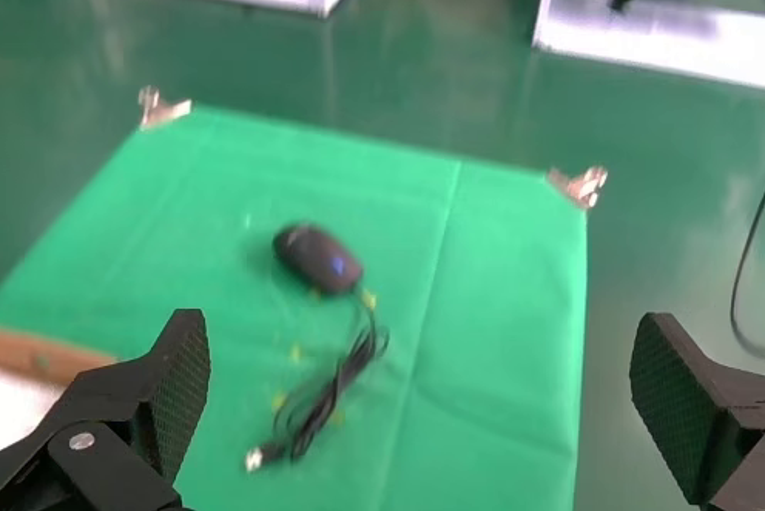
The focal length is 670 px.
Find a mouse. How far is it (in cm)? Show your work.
Location: (316, 255)
Edges: (286, 227), (351, 292)
Size in pixels = √((351 - 286)² + (292 - 227)²) = 92 px
Actual size ≈ 9.4 cm
Distance = focal length × actual size / size in pixels = 670 × 9.4 / 92 = 68.5 cm
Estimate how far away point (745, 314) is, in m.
1.574
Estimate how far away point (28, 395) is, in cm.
57.3
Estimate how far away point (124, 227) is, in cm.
70.9
